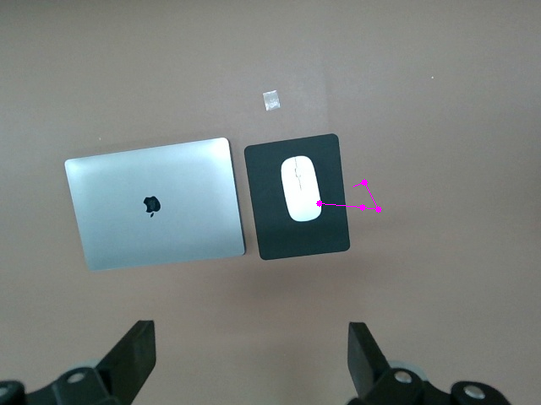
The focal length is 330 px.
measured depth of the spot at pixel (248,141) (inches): 22
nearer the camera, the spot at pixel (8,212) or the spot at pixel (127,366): spot at pixel (127,366)
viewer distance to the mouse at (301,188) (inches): 23
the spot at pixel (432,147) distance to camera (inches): 22
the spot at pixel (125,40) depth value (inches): 22
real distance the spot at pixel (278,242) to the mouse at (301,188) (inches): 4
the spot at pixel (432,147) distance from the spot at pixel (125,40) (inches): 22
